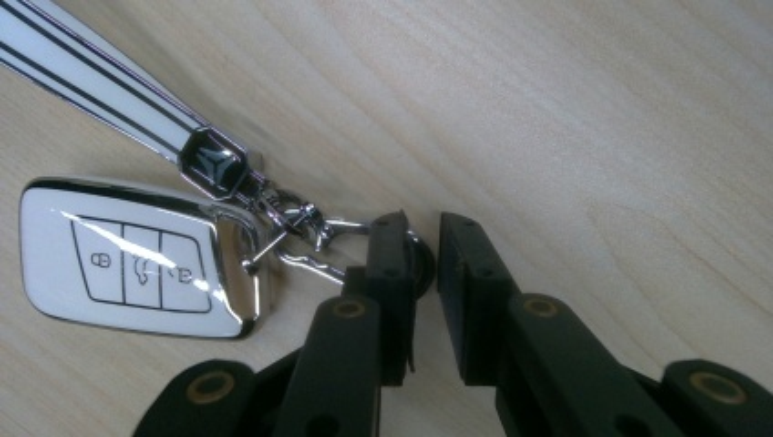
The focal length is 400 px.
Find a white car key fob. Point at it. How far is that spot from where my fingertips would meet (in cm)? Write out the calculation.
Where the fingertips would meet: at (417, 241), depth ≈ 11.2 cm
White car key fob: at (135, 252), depth ≈ 9.9 cm
Ahead = object depth - fingertip depth = 9.9 - 11.2 = -1.3 cm
Right of the fingertips ≈ -7.2 cm
Down from the fingertips ≈ 0.2 cm
Distance = √(ahead² + right² + down²) = √((-1.3)² + (-7.2)² + 0.2²) = 7.3 cm
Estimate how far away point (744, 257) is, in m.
0.11
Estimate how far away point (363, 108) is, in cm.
11.0
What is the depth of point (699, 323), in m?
0.11
